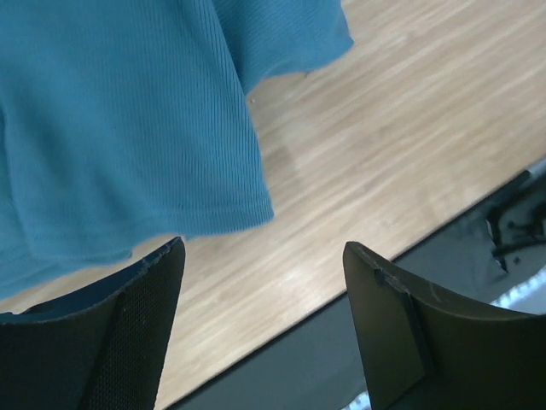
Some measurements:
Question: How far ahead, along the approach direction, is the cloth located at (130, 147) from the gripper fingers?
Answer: 3.2 centimetres from the fingertips.

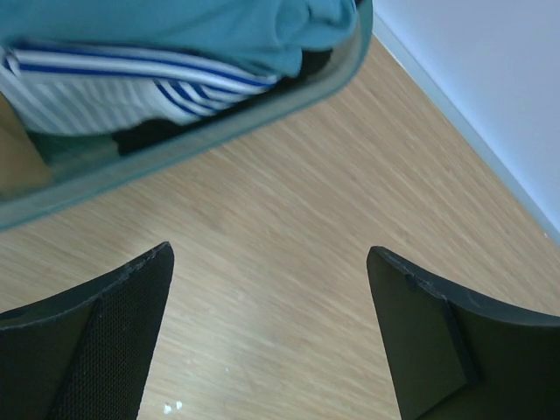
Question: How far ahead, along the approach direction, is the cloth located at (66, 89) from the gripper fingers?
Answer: 9.8 centimetres from the fingertips.

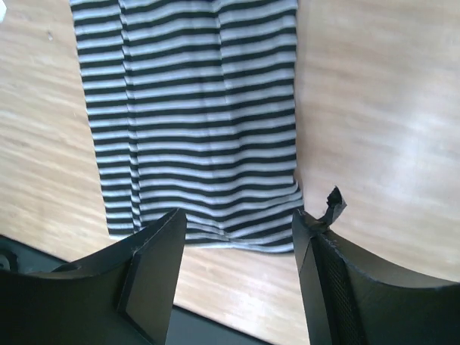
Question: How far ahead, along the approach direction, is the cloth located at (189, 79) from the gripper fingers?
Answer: 10.9 centimetres from the fingertips.

